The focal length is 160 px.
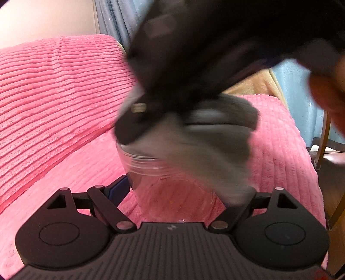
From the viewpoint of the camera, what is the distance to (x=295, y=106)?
2.057 feet

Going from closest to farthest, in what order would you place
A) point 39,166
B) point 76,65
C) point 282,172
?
point 282,172 → point 39,166 → point 76,65

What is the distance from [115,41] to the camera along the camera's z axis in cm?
70.0

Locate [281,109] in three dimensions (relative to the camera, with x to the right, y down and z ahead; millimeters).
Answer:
(296, -91, 375)

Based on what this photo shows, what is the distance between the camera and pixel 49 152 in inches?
13.93

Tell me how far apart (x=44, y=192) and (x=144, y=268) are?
0.40 metres

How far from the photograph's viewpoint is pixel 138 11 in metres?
0.73

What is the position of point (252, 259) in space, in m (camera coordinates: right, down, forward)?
(0.026, 0.040, 0.039)

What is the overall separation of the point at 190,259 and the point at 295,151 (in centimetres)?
25.2

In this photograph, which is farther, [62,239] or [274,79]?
[274,79]

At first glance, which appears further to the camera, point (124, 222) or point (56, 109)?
point (56, 109)

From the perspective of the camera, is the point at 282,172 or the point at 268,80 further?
the point at 268,80

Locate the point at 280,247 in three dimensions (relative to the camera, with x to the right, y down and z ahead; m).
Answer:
(0.039, 0.039, 0.040)

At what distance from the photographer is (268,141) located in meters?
0.25

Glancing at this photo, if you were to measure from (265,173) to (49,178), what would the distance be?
0.47 m

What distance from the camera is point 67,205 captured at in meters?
0.07

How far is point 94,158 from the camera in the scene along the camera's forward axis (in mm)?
377

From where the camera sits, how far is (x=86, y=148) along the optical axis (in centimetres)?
44.2

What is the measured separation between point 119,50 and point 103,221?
2.850 ft

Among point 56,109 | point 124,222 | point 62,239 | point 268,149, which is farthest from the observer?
point 56,109

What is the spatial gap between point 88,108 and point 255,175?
1.757 ft

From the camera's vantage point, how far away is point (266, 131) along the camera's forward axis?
10.90 inches

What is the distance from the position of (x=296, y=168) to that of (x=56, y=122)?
573 mm
